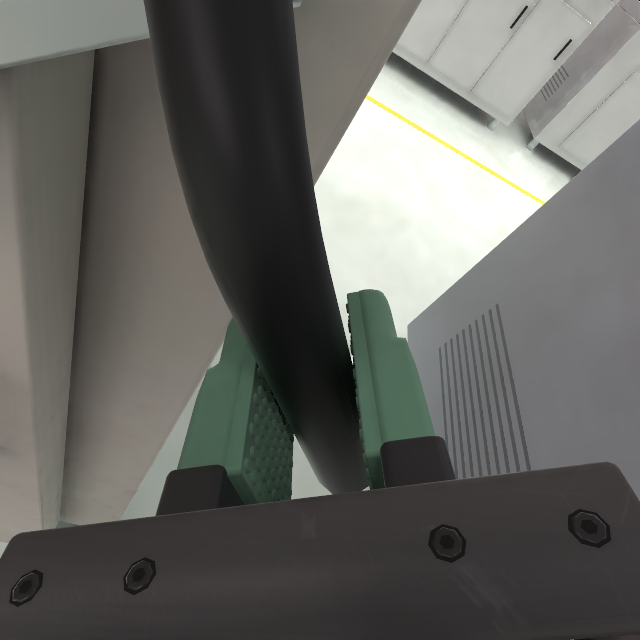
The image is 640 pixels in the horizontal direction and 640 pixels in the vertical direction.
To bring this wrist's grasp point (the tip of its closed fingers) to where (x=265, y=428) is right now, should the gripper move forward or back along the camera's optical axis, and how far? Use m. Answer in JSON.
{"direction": "back", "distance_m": 0.030}

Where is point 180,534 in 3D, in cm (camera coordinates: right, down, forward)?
(-2.1, 3.2, 6.5)

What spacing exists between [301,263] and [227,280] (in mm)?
13

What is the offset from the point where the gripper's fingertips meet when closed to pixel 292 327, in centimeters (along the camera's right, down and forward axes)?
(-0.5, -0.7, -5.1)

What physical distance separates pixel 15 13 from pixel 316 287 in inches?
3.06

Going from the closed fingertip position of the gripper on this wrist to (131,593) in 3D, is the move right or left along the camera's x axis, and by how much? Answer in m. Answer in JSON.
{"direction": "left", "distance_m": 0.026}

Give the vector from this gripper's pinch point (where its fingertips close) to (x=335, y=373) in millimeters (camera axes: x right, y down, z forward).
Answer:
(4, 3, -35)

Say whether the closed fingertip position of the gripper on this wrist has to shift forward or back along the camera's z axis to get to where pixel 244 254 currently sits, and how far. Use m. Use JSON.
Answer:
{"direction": "back", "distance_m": 0.062}

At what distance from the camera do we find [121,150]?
181mm

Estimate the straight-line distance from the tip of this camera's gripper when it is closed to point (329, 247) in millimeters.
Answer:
1589

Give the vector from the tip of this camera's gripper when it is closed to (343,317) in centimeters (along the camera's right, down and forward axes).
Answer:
(8.3, -1.8, 138.3)

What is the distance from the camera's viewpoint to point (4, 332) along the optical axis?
20.3 centimetres

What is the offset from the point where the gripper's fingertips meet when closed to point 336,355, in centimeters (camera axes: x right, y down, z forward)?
(0.4, -0.1, -3.7)

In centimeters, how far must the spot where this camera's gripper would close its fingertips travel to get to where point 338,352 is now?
3.7

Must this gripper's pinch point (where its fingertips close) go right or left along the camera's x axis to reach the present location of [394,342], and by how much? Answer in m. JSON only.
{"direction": "right", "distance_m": 0.017}

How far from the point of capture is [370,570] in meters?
0.06

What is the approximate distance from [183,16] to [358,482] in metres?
0.13

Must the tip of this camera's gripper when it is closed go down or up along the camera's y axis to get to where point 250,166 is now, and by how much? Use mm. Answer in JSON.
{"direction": "up", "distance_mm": 31}

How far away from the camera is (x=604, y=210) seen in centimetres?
89.8

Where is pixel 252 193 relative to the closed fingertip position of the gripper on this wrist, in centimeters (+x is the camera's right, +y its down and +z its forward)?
(-0.9, -2.7, -6.8)
